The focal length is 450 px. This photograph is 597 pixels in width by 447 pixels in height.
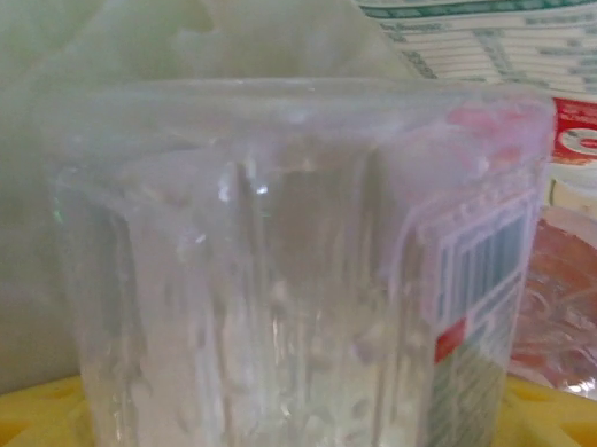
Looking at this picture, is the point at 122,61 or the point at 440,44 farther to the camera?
the point at 440,44

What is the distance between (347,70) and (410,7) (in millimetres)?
19

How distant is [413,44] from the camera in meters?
0.113

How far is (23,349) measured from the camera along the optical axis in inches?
3.05

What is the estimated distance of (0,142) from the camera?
6.8 centimetres

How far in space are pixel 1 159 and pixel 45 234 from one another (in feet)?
0.046

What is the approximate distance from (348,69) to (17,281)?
0.084 metres

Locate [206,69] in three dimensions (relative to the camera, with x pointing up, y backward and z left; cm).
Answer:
(3.0, -8.7, 1.8)

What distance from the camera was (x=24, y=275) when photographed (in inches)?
2.94

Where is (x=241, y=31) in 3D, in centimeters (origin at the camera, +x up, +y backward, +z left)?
(3.8, -9.0, 1.1)

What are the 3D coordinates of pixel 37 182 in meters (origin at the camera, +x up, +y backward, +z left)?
(0.007, -0.073, 0.043)

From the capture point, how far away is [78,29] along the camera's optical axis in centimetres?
7.1

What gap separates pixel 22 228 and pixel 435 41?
0.324ft

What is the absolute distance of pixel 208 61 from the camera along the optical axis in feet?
0.285

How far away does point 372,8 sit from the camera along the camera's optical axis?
106mm

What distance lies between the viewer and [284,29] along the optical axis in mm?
96

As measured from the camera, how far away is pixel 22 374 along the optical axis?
78 mm
